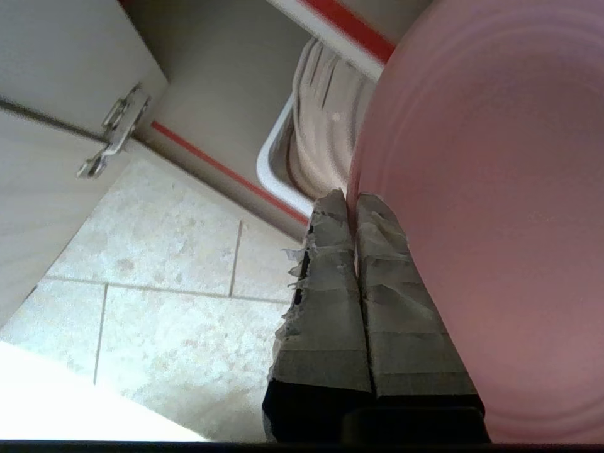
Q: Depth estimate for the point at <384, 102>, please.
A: 14.8cm
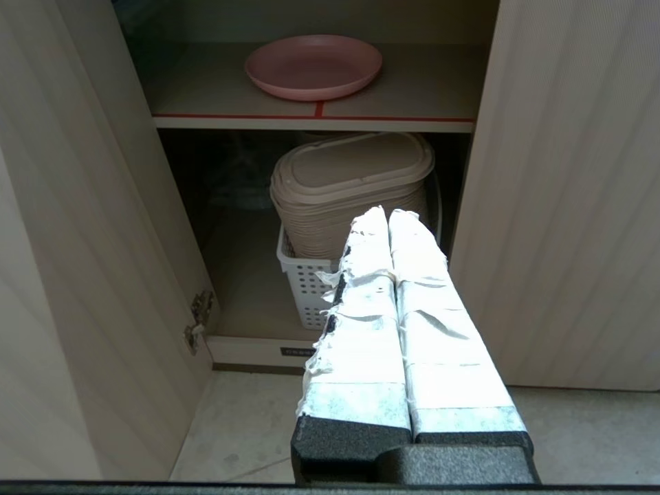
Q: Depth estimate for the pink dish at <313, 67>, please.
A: 67.0cm
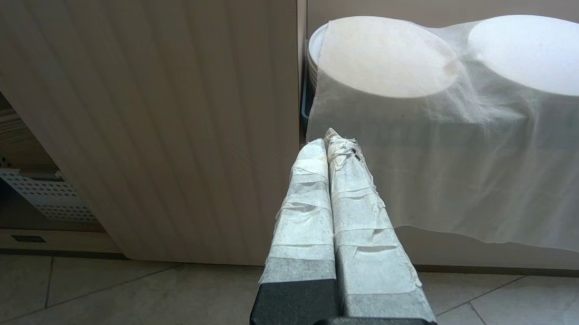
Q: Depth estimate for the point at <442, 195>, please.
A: 53.9cm
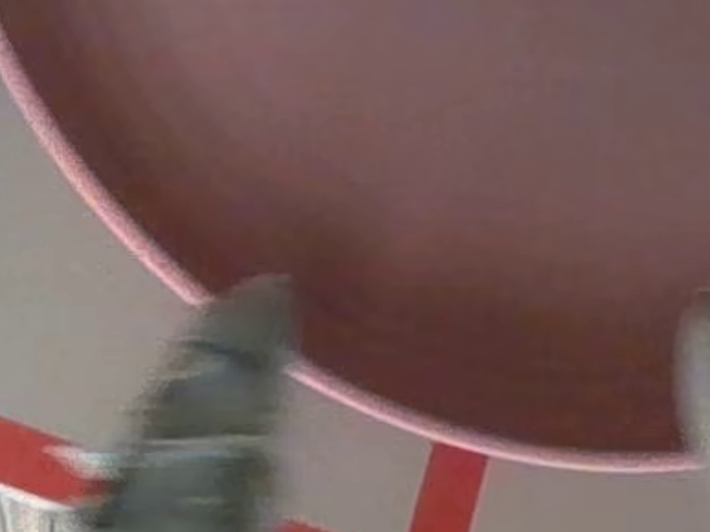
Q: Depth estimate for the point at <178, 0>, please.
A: 18.8cm
